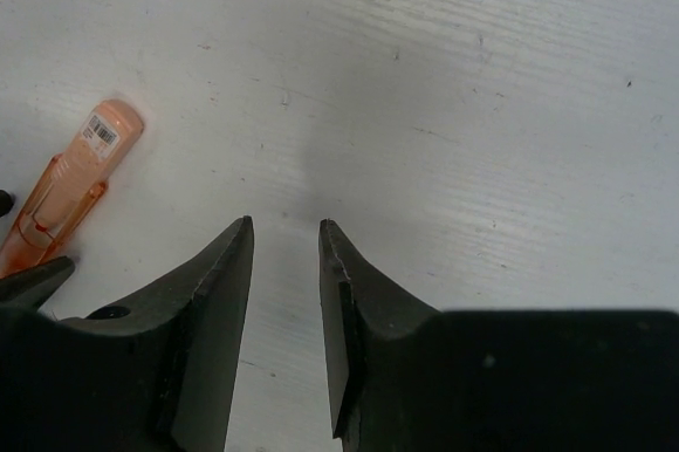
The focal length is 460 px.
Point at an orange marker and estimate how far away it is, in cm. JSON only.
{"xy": [71, 185], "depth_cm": 20.4}
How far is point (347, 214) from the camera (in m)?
0.194
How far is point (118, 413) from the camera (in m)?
0.050
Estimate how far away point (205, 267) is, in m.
0.099
